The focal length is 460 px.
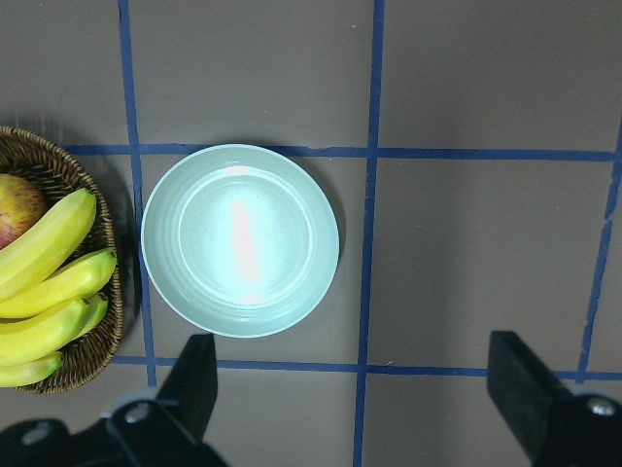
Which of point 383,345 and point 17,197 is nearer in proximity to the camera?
point 17,197

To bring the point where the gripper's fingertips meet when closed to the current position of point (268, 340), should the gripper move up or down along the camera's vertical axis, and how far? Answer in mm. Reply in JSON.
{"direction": "down", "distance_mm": 80}

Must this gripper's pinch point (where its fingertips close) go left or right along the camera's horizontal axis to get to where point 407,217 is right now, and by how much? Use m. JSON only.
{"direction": "right", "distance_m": 0.079}

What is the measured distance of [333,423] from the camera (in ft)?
1.72

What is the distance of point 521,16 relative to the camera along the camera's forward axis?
1.358 ft

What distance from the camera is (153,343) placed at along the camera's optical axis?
51.0 cm

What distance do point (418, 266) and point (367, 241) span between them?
59 mm

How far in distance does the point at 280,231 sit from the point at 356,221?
3.08 inches

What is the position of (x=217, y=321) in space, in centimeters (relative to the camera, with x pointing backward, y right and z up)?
(-47.6, -10.6, -9.4)

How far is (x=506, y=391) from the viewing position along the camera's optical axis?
0.13 meters

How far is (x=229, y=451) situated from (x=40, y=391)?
21.9 centimetres

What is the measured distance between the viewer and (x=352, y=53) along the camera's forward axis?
42.8 centimetres

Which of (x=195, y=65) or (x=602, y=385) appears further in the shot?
(x=602, y=385)

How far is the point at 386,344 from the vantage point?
1.631ft

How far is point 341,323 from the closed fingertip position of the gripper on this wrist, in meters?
0.34

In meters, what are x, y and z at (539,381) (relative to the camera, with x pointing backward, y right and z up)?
(-0.112, 0.055, -0.037)

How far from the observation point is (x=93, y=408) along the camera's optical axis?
53.3 cm

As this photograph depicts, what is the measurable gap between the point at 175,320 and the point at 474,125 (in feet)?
1.23

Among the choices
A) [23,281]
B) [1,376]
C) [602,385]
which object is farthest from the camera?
[602,385]

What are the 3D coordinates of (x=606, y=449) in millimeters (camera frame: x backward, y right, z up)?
(-84, 54, -40)

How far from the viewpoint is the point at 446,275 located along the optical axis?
1.559 ft

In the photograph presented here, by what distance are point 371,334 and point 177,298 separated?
0.689 ft

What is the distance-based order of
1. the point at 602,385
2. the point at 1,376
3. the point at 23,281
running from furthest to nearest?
1. the point at 602,385
2. the point at 1,376
3. the point at 23,281

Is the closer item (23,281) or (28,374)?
(23,281)

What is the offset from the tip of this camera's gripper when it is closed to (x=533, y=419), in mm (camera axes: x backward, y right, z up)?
(45, 43, -9)

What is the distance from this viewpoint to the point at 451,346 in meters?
0.49

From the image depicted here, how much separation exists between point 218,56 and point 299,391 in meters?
0.37
